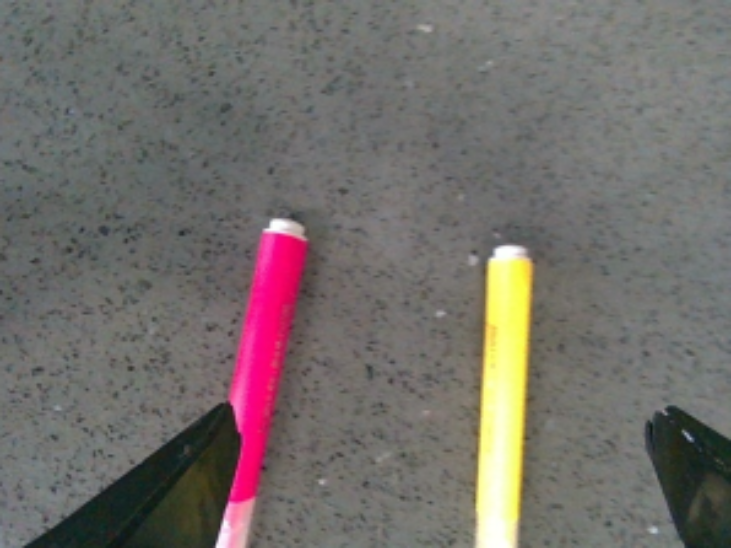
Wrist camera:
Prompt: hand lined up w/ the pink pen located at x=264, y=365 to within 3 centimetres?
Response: No.

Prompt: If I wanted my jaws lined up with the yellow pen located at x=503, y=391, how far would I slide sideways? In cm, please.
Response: Right 3.0 centimetres.

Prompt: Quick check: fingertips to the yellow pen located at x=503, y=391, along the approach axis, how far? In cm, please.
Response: 6.3 centimetres.

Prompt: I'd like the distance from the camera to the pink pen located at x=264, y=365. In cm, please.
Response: 17.0 centimetres.

